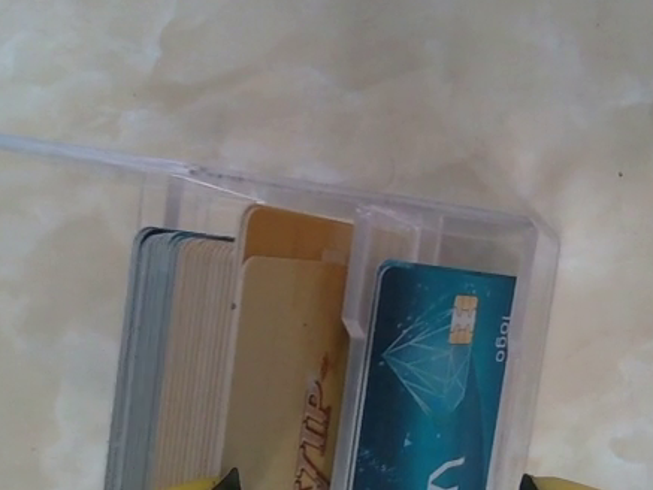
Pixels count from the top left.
<question>Checking: how far is the spot at (60, 84) from my camera right now? Tell me briefly.</question>
<answer>It's 16.8 cm away.</answer>
<question>Report the depth value at the spot at (30, 438). Tell me briefly.</question>
<answer>Somewhere near 16.7 cm.</answer>
<question>Could you estimate how far the spot at (2, 61) is from the camera? Tell me briefly.</question>
<answer>The spot at (2, 61) sits about 16.9 cm away.</answer>
<question>Now find how far the tan VIP card located at (277, 413) is from the blue VIP card located at (426, 442). Tell me briefly.</question>
<answer>Just about 3.9 cm.</answer>
<question>How far back from the lens is the holder located at (30, 308)? Tell me briefly.</question>
<answer>16.8 cm.</answer>
<question>How far does the camera sit from the blue VIP card located at (426, 442)? Tell me briefly.</question>
<answer>Somewhere near 12.3 cm.</answer>
<question>Identify the one closer to the camera: the spot at (567, 12) or the tan VIP card located at (277, 413). Tell me briefly.</question>
<answer>The tan VIP card located at (277, 413) sits closer.</answer>
<question>Tell me how far into the scene the credit cards located at (165, 353) sits, measured from the camera. Tell me briefly.</question>
<answer>I'd estimate 9.6 cm.</answer>
